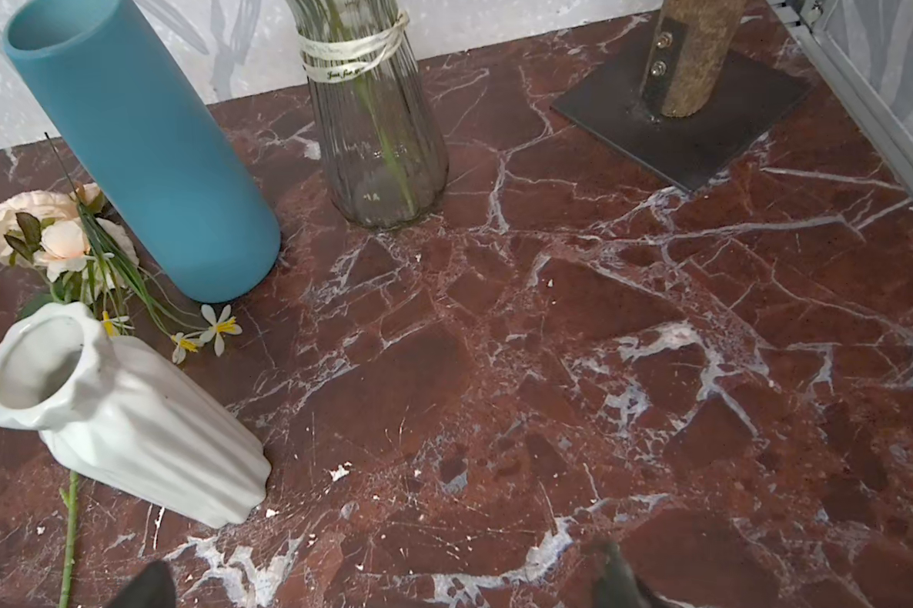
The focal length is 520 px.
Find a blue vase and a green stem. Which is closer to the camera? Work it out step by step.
Blue vase: pixel (85, 51), depth ~ 26.9 cm
Green stem: pixel (70, 497), depth ~ 36.6 cm
Compare the depths: 26.9 < 36.6
Closer: blue vase
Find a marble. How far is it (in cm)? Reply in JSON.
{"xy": [727, 378], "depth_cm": 32.5}
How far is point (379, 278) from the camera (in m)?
0.419
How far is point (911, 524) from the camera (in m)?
0.270
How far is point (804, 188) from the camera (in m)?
0.381
